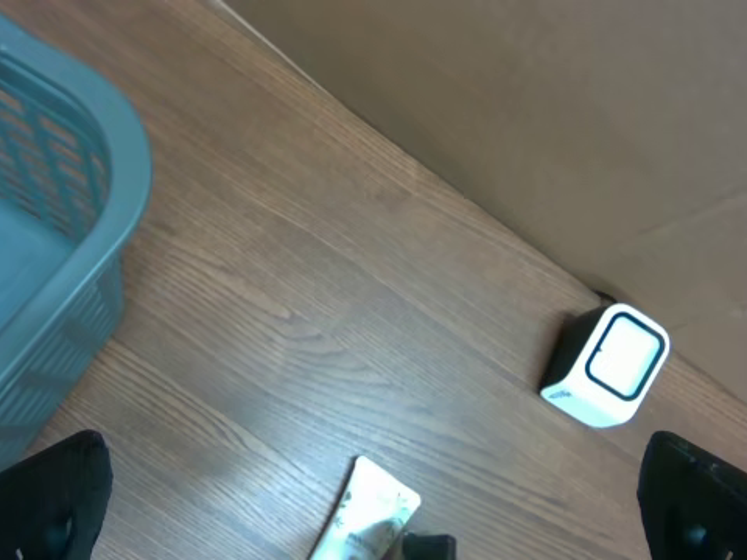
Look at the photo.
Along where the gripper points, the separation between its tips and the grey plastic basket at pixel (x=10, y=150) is 286 mm.
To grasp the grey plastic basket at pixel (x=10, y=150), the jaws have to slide left.
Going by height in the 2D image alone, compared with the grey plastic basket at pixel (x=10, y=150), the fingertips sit lower.
